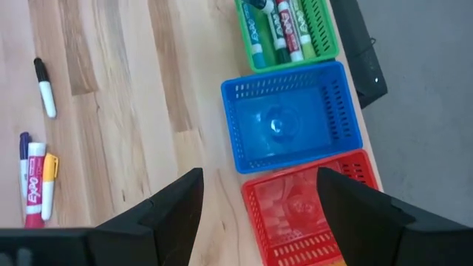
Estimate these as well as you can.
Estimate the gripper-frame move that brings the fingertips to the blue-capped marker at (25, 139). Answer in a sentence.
Shift 0.305 m to the left, 0.066 m down and 0.209 m forward.
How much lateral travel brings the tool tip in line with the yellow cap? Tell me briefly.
Roughly 0.263 m to the left.
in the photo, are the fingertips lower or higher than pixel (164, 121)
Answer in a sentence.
The fingertips are lower in the photo.
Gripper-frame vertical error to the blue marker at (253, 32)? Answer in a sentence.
In the gripper's frame, the vertical correction needed to align with the blue marker at (253, 32) is 0.071 m up.
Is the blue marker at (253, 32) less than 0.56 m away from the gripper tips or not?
Yes.
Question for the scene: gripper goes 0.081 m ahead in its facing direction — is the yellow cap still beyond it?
Yes.
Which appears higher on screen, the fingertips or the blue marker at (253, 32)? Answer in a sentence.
The blue marker at (253, 32) is higher in the picture.
